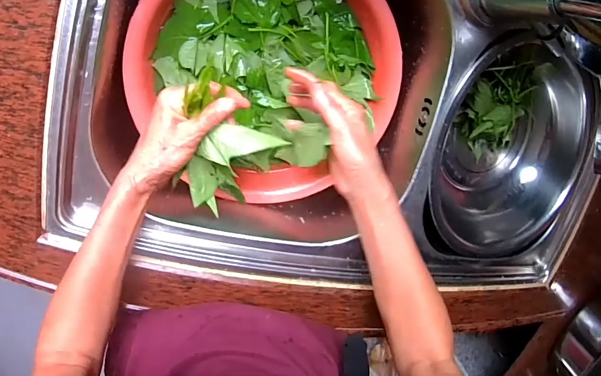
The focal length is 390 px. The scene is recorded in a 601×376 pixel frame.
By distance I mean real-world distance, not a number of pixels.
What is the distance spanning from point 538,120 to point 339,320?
17.28 inches

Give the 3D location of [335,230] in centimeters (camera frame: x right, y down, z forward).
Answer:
(4.4, 5.4, 49.1)

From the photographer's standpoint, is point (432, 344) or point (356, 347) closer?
point (432, 344)

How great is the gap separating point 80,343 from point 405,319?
1.004ft

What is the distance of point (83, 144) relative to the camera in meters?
0.349

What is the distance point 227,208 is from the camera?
493 millimetres

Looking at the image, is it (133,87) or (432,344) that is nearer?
(432,344)

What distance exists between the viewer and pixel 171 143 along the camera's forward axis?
327mm

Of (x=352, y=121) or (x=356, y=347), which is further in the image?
(x=356, y=347)

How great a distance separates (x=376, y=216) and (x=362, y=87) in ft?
0.629

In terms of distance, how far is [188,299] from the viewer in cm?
41.9

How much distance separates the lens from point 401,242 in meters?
0.378

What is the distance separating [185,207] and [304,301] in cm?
18.0

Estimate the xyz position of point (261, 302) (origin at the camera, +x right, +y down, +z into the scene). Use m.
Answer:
(-0.043, 0.133, 0.441)

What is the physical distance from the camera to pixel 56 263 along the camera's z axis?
1.222 feet

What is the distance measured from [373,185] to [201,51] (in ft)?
0.862

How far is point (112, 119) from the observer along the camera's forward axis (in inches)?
15.98

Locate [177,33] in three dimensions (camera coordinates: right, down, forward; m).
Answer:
(-0.148, -0.185, 0.432)

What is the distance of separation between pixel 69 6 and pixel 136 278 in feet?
0.945

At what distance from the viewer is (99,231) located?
1.015 feet

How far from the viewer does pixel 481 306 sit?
551 mm
